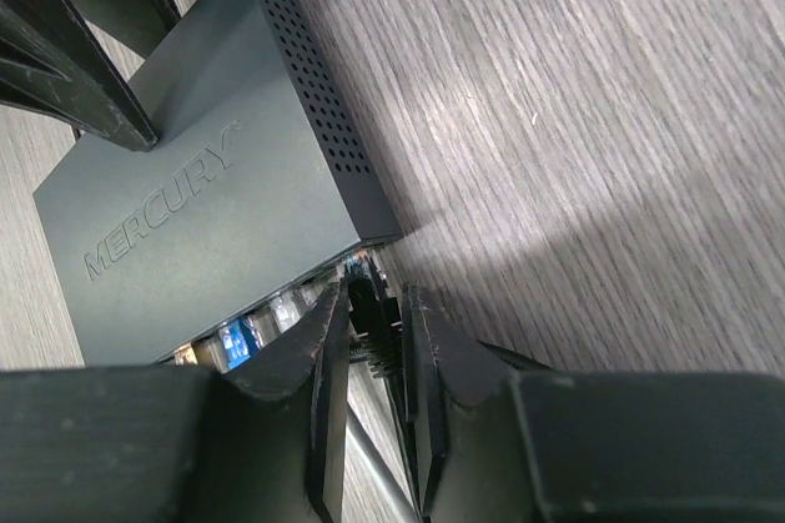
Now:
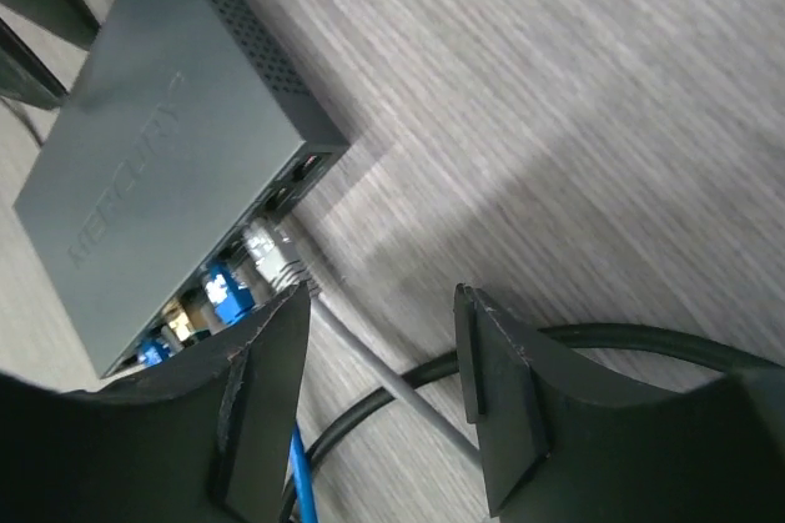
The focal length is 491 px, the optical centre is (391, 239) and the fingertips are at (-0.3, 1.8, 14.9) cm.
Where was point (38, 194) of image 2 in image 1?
[62, 188]
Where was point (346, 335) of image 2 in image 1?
[369, 452]
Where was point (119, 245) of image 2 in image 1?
[139, 276]
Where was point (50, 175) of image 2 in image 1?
[80, 174]
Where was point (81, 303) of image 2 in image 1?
[88, 318]
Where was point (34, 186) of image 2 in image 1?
[60, 179]
